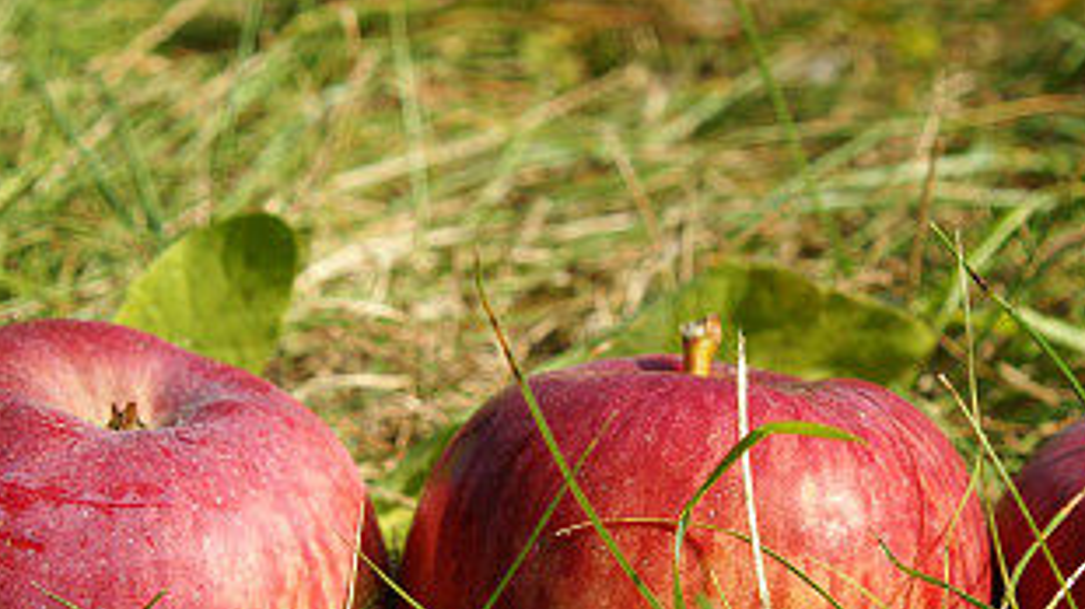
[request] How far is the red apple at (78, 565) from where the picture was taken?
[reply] 35.6 cm.
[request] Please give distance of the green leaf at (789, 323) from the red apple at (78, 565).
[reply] 11.8 cm.
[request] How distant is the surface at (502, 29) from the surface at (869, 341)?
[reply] 21.7 cm.
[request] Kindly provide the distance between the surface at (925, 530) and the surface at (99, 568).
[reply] 10.8 cm.
